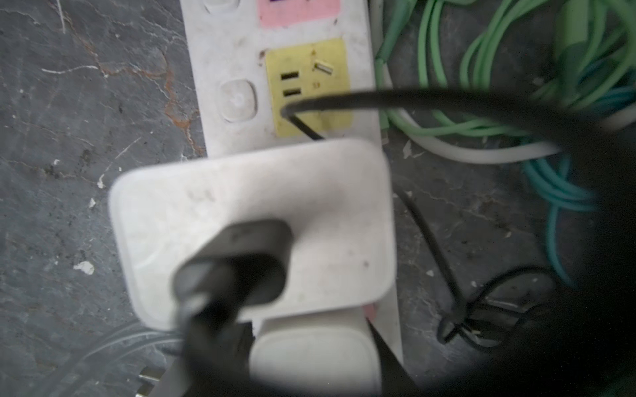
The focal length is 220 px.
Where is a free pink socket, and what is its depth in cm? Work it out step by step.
Location: (272, 14)
Opposite edges: (258, 14), (337, 14)
Size in the image = 337 − 258 = 79 px
Physical size ≈ 3.2 cm
Depth = focal length × physical size ÷ size in the image = 220 × 3.2 ÷ 79 = 8.9 cm
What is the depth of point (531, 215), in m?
0.127
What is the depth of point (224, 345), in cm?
6.7
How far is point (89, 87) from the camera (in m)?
0.127
